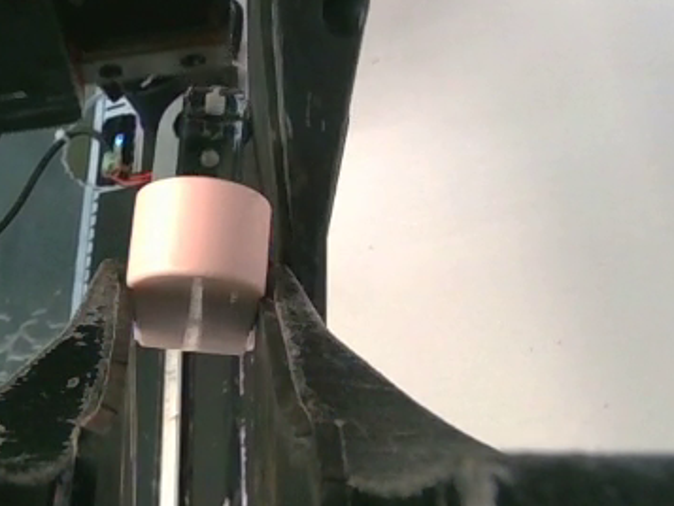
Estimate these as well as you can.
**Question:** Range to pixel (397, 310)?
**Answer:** 46.8 cm.

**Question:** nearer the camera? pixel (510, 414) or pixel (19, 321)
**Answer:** Pixel (510, 414).

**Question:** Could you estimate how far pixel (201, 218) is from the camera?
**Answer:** 11.9 cm.

